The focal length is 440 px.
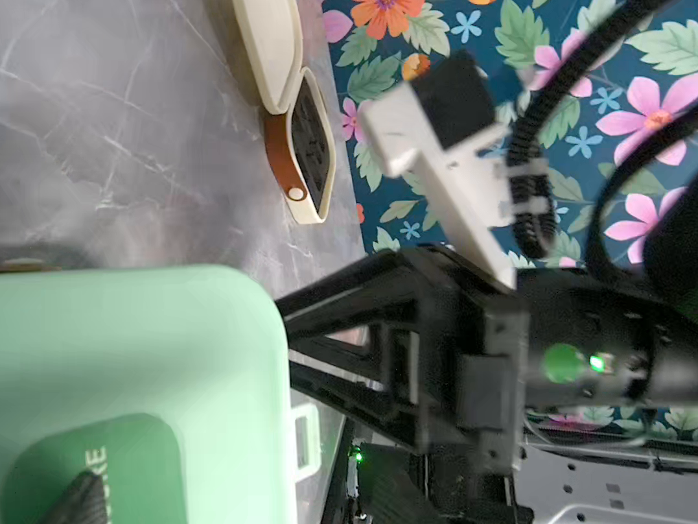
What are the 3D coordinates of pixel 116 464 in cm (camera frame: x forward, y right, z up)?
(9.0, -5.2, -4.3)

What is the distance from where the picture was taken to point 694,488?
14.57 inches

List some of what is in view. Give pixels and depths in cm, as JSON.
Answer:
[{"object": "cream case", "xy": [267, 6], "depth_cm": 28.9}]

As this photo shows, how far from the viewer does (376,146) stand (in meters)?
0.174

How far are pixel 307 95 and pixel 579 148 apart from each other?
1.251 feet

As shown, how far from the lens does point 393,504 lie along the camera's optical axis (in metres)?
0.083

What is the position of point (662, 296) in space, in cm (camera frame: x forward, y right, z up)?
(18.4, 10.6, -1.1)

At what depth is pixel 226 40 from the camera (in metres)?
0.277

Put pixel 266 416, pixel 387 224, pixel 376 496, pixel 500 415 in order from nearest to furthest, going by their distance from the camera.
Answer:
pixel 376 496 → pixel 266 416 → pixel 500 415 → pixel 387 224

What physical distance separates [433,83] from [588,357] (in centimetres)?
10.8

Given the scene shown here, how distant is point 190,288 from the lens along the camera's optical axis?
4.18 inches

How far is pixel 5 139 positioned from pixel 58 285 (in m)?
0.073

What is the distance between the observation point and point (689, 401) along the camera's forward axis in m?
0.189

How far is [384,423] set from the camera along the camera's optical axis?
178 mm

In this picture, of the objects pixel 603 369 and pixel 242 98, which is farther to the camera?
pixel 242 98

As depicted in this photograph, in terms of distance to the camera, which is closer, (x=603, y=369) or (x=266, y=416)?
(x=266, y=416)

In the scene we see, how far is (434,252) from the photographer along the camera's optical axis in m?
0.194

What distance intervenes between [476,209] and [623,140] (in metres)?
0.506
